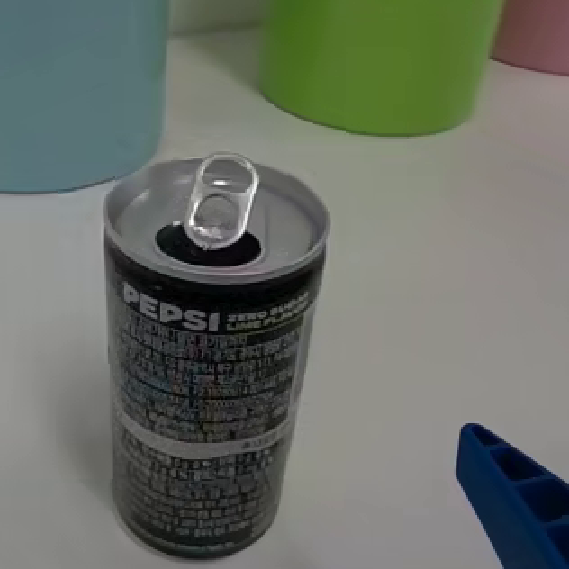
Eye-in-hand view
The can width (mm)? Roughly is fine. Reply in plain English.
My estimate is 49 millimetres.
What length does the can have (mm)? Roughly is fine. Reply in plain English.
close to 109 millimetres
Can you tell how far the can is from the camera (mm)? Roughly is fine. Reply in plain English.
The camera is 155 millimetres from the can.
